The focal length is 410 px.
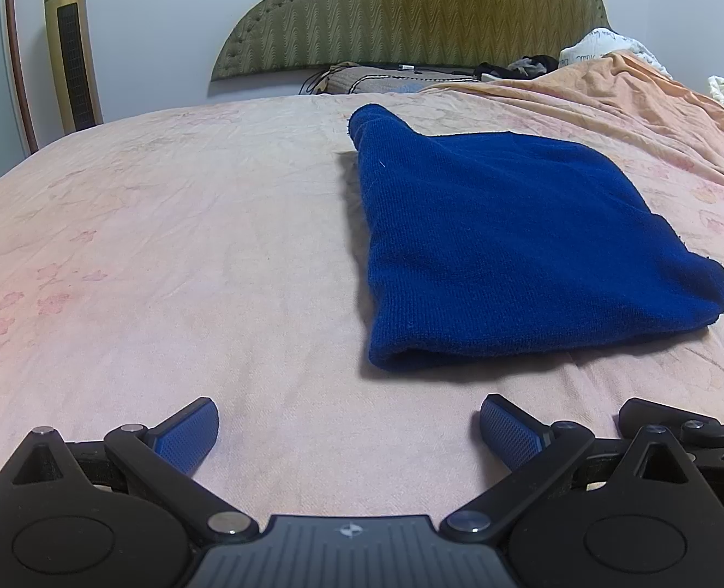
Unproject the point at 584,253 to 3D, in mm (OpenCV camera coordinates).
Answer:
(115, -21, 189)

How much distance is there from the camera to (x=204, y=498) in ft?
0.218

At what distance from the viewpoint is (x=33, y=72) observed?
0.945 m

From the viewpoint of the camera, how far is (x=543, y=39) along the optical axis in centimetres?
142.3

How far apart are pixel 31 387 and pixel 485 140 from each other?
380 millimetres

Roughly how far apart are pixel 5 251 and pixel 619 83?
975 mm

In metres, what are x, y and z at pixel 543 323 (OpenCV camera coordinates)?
(0.075, 0.012, 0.157)

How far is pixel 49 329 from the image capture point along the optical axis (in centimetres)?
17.6

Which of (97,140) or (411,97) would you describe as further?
(411,97)

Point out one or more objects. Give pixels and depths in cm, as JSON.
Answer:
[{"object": "pink bedsheet", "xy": [164, 269], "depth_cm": 22.2}, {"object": "wall", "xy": [148, 24], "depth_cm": 103.0}, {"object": "folded blue sweater", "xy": [508, 247], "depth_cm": 18.2}]

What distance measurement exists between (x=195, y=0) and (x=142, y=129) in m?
0.934

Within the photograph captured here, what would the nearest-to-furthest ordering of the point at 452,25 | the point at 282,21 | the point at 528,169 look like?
the point at 528,169
the point at 282,21
the point at 452,25

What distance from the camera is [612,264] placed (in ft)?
0.612

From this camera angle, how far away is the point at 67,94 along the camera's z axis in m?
0.875

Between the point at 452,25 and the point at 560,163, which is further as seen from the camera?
the point at 452,25

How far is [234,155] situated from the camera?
38.5 centimetres

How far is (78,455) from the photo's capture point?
0.255 feet

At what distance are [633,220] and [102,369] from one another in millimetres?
315
